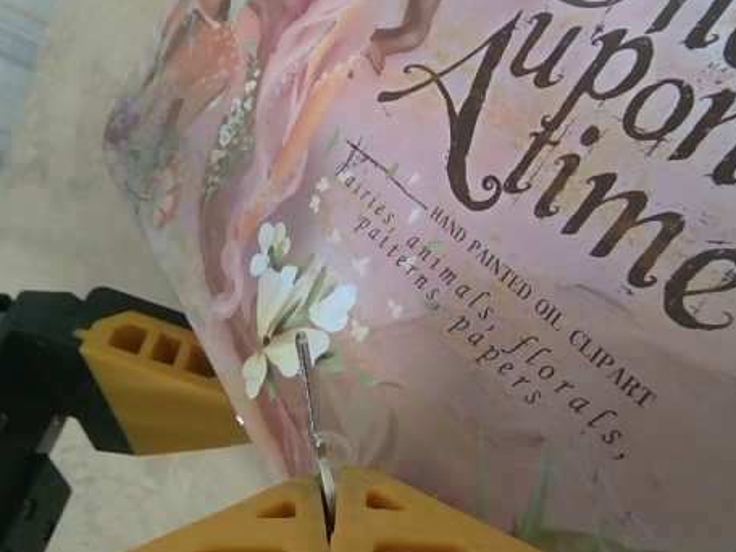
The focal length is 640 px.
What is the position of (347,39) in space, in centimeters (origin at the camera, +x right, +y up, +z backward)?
(-0.4, 4.9, -13.1)

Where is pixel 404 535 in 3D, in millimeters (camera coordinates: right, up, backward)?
(4, -30, -73)

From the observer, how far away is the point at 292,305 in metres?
0.128

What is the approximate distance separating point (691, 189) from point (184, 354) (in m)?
0.146

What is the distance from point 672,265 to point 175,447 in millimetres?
170

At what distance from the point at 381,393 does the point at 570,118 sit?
55 millimetres

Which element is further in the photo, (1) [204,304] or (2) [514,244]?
(1) [204,304]

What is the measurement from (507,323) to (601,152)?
0.095 feet

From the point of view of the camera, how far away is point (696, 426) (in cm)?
8.2

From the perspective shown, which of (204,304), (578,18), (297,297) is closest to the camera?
(578,18)

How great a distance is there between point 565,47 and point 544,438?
0.060m

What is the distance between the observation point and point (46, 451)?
7.81 inches

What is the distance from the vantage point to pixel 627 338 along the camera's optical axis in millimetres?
90

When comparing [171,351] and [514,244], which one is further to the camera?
[171,351]

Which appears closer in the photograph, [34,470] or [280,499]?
[280,499]

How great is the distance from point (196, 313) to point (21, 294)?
0.077 m

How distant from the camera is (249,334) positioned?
5.28 inches

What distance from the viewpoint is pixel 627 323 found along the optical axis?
90mm

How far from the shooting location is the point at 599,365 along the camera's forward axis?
9.2 centimetres

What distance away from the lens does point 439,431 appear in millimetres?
105

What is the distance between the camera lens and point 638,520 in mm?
85

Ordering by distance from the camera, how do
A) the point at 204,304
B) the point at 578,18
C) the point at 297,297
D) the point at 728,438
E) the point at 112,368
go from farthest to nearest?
1. the point at 112,368
2. the point at 204,304
3. the point at 297,297
4. the point at 578,18
5. the point at 728,438

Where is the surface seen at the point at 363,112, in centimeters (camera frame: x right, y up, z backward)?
(-0.1, 3.2, -12.5)
